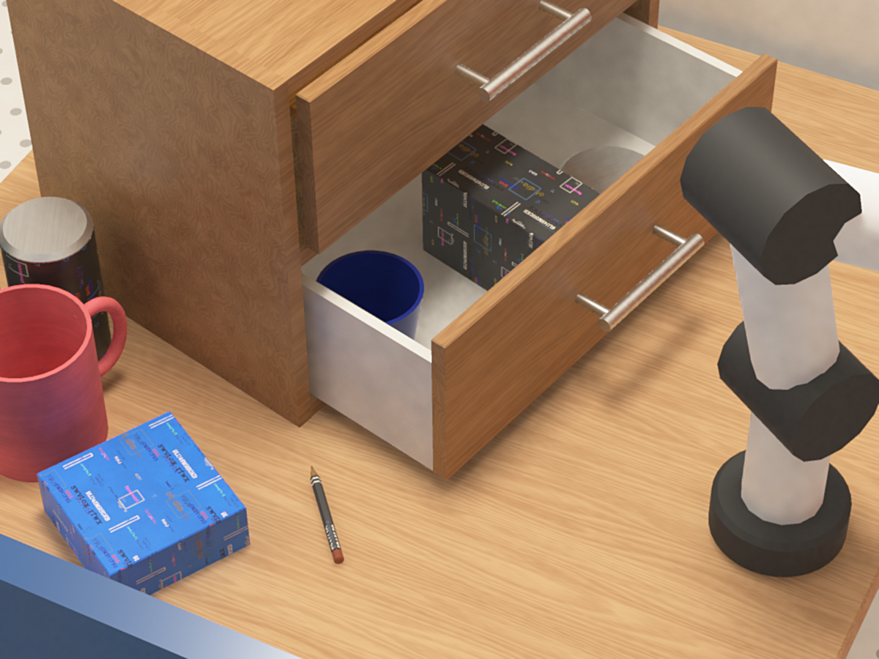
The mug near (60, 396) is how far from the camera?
Around 1.6 m.
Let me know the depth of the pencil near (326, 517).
Roughly 1.6 m from the viewpoint.
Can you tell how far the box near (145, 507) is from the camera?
It's roughly 1.5 m from the lens.
